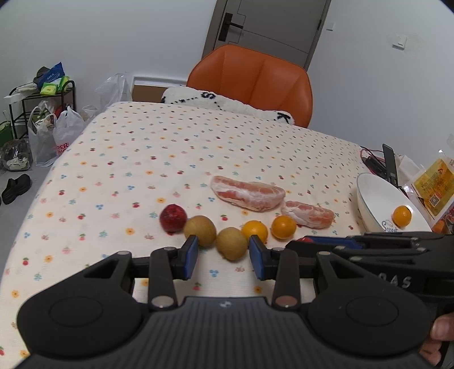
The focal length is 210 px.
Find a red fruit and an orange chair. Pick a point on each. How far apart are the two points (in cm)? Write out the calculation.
Red fruit: pixel (173, 218), depth ≈ 17.3 cm
Orange chair: pixel (255, 79), depth ≈ 73.9 cm
Difference across the image ≈ 48.1 cm
Depth difference = 73.9 - 17.3 = 56.6 cm
Distance = sqrt(difference across the image^2 + depth difference^2) = sqrt(48.1^2 + 56.6^2) = 74.3 cm
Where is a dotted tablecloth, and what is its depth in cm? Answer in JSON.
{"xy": [142, 159], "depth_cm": 25.0}
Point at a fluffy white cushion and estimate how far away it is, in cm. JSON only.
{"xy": [227, 105], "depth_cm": 68.2}
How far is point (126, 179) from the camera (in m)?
0.21
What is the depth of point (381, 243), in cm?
15.1
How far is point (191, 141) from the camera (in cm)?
31.0
